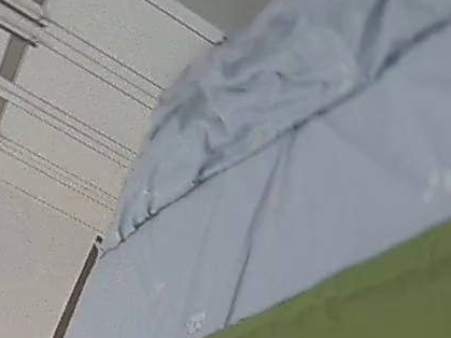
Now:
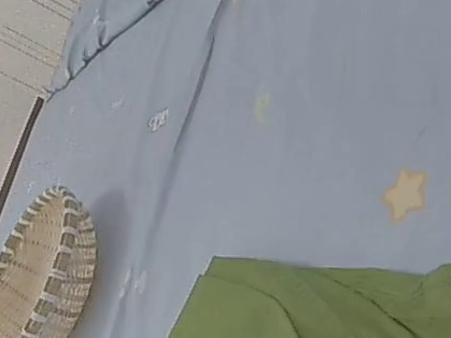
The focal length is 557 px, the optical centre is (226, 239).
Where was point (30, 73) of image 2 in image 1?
[91, 216]
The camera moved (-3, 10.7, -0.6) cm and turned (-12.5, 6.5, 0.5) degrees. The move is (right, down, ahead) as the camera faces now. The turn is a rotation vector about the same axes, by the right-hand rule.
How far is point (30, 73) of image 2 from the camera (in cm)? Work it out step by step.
In image 1: (91, 216)
Lens distortion: too large to triangulate
Estimated depth ≈ 246.0 cm
